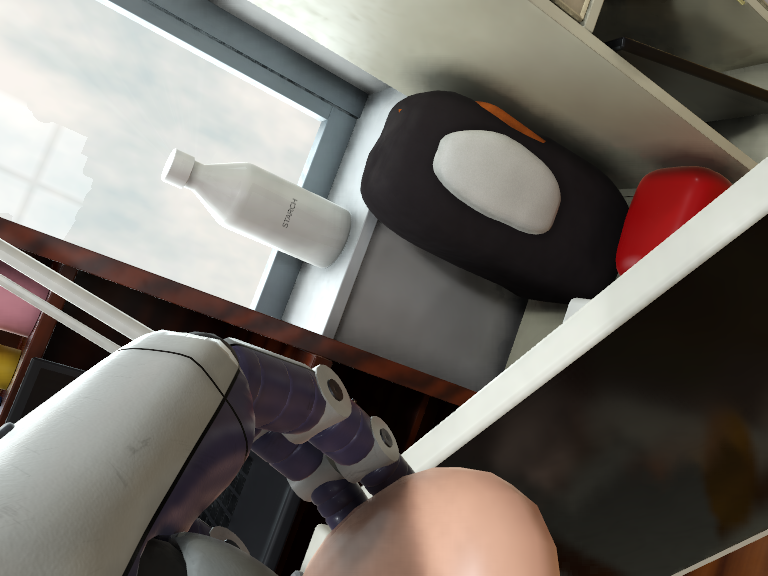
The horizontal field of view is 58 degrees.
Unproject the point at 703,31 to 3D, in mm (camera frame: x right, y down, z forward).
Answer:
(412, -331, 887)

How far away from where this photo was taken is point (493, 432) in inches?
14.23

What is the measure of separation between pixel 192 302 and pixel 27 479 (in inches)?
22.60

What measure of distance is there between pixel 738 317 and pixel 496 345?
2.727 ft

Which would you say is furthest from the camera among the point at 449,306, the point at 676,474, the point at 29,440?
the point at 449,306

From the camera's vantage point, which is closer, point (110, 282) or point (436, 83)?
point (110, 282)

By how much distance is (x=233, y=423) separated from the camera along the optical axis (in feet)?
0.403

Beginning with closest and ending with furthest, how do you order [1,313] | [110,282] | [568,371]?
[568,371] < [1,313] < [110,282]

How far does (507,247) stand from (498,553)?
0.759m

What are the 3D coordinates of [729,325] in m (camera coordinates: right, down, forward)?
(0.159, 0.017, 0.317)

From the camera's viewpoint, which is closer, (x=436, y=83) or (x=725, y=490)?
(x=725, y=490)

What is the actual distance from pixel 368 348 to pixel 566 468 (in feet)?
2.100

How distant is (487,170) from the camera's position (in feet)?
2.713

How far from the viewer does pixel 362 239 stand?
0.995 metres

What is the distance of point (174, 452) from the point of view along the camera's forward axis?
0.343 ft

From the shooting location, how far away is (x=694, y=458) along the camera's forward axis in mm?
406

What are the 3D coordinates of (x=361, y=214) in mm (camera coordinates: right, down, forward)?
(-33, -108, 1011)

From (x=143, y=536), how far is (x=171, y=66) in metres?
2.422

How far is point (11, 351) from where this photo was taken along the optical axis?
26.95 inches

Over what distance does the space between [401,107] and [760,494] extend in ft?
1.971

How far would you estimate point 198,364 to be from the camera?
125mm

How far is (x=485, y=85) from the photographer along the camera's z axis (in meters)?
0.867
